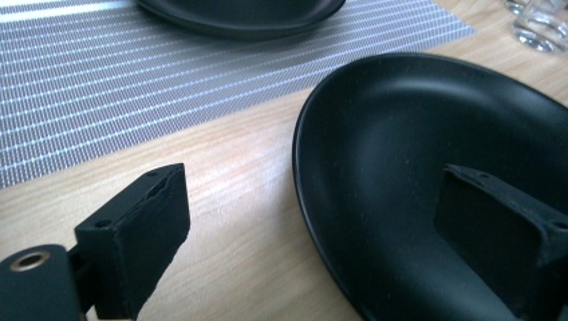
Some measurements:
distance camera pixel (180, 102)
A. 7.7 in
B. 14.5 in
A

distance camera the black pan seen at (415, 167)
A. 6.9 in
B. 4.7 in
A

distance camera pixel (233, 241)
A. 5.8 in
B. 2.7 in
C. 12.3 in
A

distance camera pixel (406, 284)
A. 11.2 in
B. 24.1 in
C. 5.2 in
C

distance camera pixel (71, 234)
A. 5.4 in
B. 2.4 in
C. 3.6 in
A

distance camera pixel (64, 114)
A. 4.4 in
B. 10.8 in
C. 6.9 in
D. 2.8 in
C

